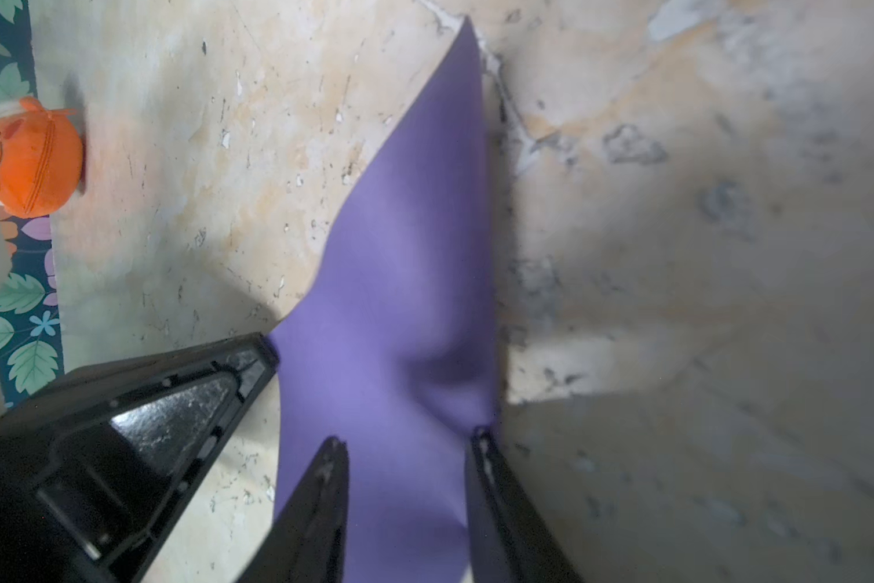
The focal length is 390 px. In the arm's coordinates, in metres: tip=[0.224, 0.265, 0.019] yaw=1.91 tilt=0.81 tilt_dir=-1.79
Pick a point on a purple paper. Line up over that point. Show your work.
Purple paper: pixel (388, 371)
Going straight down, the gripper lands at: (431, 434)
Offset right in the picture ≈ -0.015 m
Offset up in the picture ≈ 0.013 m
Picture right, in the arm's axes = (cos(yaw), sin(yaw)) = (cos(1.91), sin(1.91)) = (-0.333, 0.943)
Picture up, in the arm's axes = (-sin(yaw), cos(yaw)) = (-0.943, -0.333)
Move = offset right * picture right + offset up * picture up = -0.015 * (-0.333, 0.943) + 0.013 * (-0.943, -0.333) = (-0.007, -0.018) m
New position = tip + move = (0.224, 0.265) + (-0.007, -0.018) = (0.217, 0.247) m
Length of the move = sqrt((-0.007)^2 + (-0.018)^2) = 0.019 m
Lined up to begin with (within 0.02 m)? 0.019 < 0.02, so yes
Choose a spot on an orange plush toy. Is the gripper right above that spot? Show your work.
Orange plush toy: pixel (21, 149)
Going straight down, the gripper lands at: (431, 434)
Offset right in the picture ≈ -0.371 m
Offset up in the picture ≈ 0.098 m
Picture right, in the arm's axes = (cos(yaw), sin(yaw)) = (cos(1.91), sin(1.91)) = (-0.333, 0.943)
Picture up, in the arm's axes = (-sin(yaw), cos(yaw)) = (-0.943, -0.333)
Move = offset right * picture right + offset up * picture up = -0.371 * (-0.333, 0.943) + 0.098 * (-0.943, -0.333) = (0.031, -0.382) m
New position = tip + move = (0.224, 0.265) + (0.031, -0.382) = (0.255, -0.117) m
Length of the move = sqrt(0.031^2 + (-0.382)^2) = 0.383 m
Lined up (within 0.02 m)? 0.383 >= 0.02, so no
